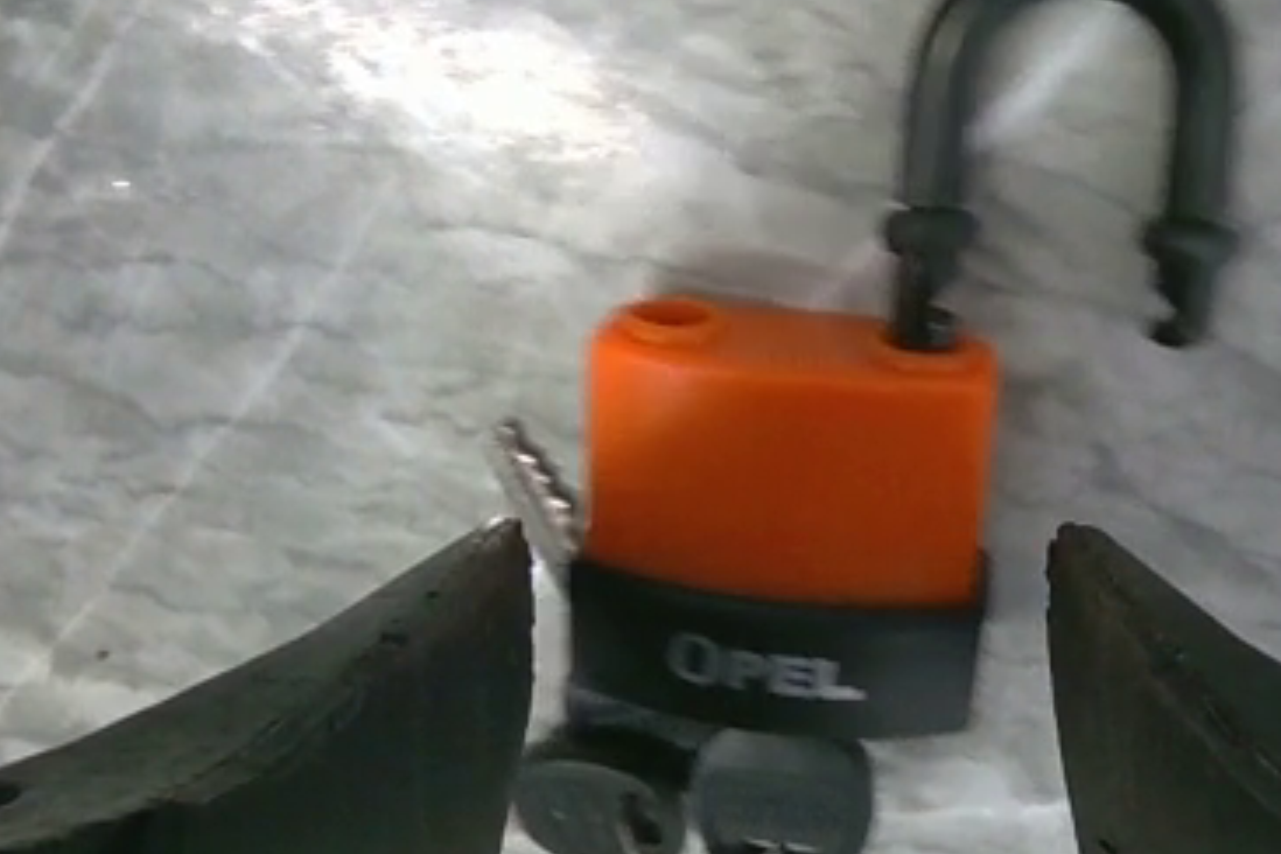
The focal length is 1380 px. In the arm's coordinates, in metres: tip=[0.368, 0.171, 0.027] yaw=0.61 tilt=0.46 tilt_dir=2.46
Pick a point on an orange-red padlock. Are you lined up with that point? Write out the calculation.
Orange-red padlock: pixel (782, 568)
Spot straight below the gripper: (784, 555)
Gap right in the image ≈ 0.001 m
Gap up in the image ≈ 0.002 m
Image right, in the arm's axes = (cos(yaw), sin(yaw)) = (cos(0.61), sin(0.61)) = (0.820, 0.573)
Image up, in the arm's axes = (-sin(yaw), cos(yaw)) = (-0.573, 0.820)
Move = gap right × image right + gap up × image up = 0.001 × (0.820, 0.573) + 0.002 × (-0.573, 0.820) = (0.000, 0.002) m
Target = tip + move = (0.368, 0.171) + (0.000, 0.002) = (0.368, 0.173) m
Length of the move = √(0.000² + 0.002²) = 0.002 m
Lined up (within 0.02 m)? 0.002 < 0.02, so yes
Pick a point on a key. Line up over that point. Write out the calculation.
Key: pixel (796, 796)
Spot straight below the gripper: (784, 555)
Gap right in the image ≈ 0.000 m
Gap up in the image ≈ -0.035 m
Image right, in the arm's axes = (cos(yaw), sin(yaw)) = (cos(0.61), sin(0.61)) = (0.820, 0.573)
Image up, in the arm's axes = (-sin(yaw), cos(yaw)) = (-0.573, 0.820)
Move = gap right × image right + gap up × image up = 0.000 × (0.820, 0.573) + (-0.035) × (-0.573, 0.820) = (0.020, -0.029) m
Target = tip + move = (0.368, 0.171) + (0.020, -0.029) = (0.388, 0.142) m
Length of the move = √(0.020² + (-0.029)²) = 0.035 m
Lined up already (within 0.02 m)? 0.035 ≥ 0.02, so no
